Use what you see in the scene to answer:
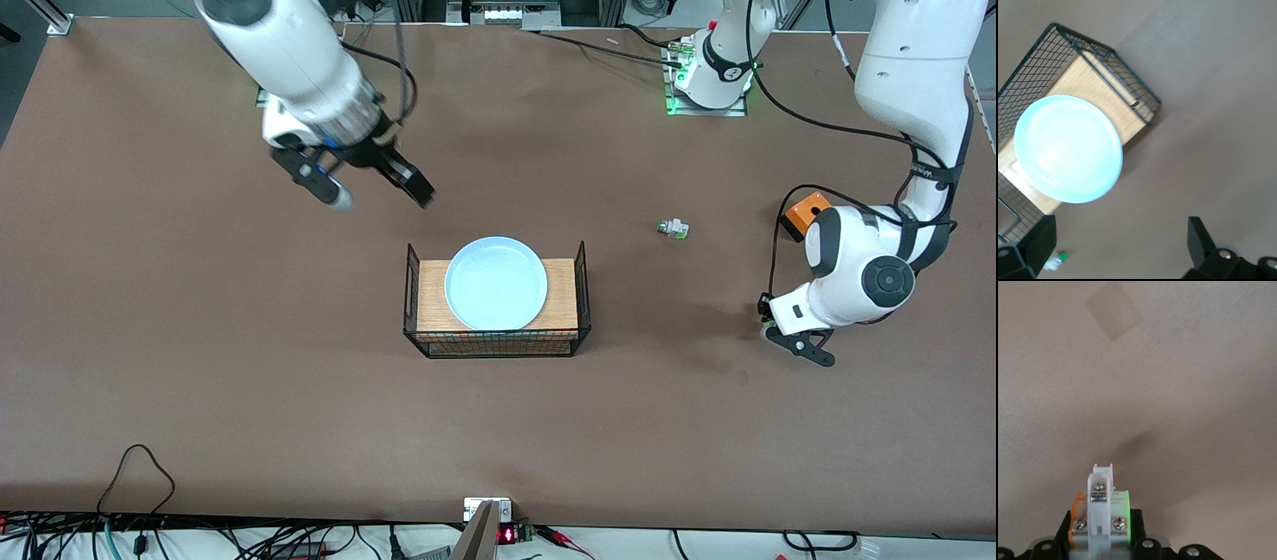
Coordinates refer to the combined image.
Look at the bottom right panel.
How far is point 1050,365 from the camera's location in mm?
160

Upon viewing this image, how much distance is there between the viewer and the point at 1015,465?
17.1 cm

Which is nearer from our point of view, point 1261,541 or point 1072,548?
point 1072,548

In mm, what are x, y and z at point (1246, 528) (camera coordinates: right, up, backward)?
(78, -77, -188)

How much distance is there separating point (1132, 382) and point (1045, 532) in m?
0.123

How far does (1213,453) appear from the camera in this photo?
0.578 ft

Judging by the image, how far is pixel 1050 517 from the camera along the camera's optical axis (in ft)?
0.586

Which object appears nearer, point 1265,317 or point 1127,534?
point 1127,534

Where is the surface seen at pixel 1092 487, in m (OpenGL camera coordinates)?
(-0.022, -0.032, -0.124)

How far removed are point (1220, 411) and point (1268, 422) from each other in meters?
0.033

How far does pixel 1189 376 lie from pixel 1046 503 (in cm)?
12.9

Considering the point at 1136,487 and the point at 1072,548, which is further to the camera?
the point at 1136,487

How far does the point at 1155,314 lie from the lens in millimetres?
158

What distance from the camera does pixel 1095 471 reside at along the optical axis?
0.437 feet

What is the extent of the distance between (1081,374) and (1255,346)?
109 mm

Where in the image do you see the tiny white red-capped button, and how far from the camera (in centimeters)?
[1100, 513], 11.7 centimeters

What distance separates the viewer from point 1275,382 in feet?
0.556

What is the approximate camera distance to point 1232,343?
0.537ft
